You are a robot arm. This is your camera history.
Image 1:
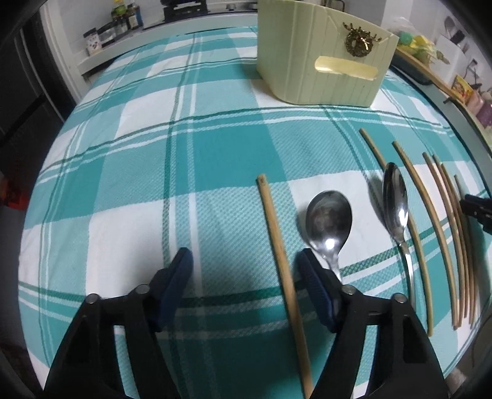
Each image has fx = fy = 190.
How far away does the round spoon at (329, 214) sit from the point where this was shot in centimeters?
10.9
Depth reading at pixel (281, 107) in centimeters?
19.0
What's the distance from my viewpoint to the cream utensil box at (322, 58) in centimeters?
13.8
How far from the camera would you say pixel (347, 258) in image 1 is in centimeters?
11.5
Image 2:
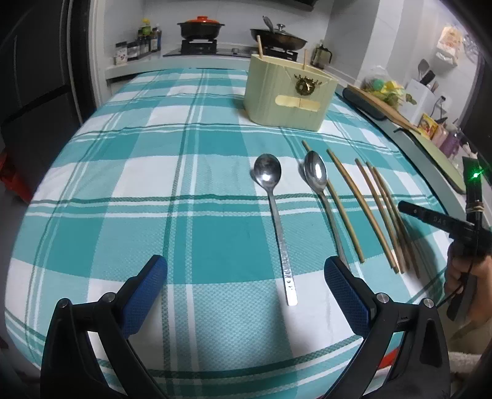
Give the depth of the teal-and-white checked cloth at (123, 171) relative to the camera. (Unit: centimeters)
21.3
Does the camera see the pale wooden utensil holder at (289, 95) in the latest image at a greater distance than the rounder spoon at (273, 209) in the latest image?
Yes.
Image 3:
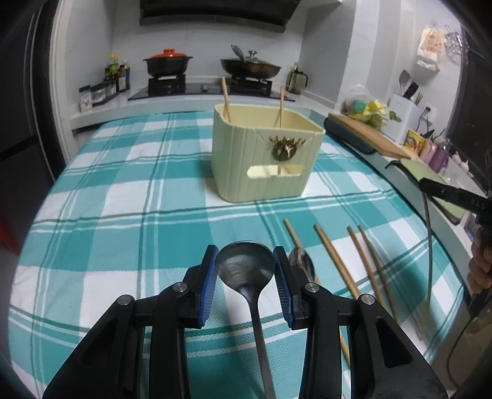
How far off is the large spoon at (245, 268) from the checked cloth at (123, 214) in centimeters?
23.0
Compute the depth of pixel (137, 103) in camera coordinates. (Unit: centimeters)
54.1
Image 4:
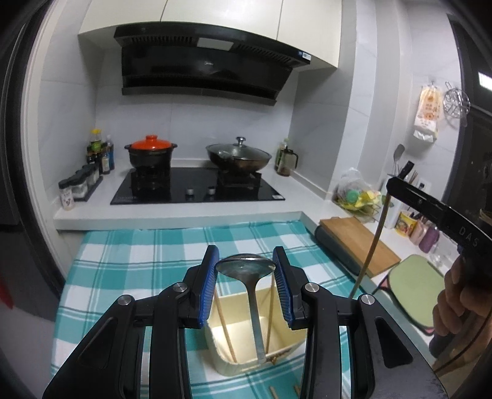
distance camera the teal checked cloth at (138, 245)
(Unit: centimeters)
52.1
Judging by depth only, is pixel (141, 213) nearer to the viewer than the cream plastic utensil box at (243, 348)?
No.
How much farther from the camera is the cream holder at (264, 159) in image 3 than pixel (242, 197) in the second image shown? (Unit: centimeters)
4.1
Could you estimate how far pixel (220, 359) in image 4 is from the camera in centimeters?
20.9
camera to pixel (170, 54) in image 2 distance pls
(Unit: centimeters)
60.7
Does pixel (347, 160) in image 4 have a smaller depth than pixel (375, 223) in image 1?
No.
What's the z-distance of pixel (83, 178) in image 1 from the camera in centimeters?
15.2
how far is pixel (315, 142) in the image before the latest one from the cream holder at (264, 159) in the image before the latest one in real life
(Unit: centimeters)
8.3
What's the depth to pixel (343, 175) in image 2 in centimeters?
27.6
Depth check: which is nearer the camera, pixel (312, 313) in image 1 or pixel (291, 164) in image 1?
pixel (312, 313) in image 1
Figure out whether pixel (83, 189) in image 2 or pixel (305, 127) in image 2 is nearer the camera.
pixel (83, 189) in image 2
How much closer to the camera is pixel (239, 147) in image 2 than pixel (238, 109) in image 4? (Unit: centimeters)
77.8
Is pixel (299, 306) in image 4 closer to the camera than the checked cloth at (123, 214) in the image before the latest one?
Yes.
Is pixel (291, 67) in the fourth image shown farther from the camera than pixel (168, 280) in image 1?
Yes.
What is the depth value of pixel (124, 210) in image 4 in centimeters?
58.2
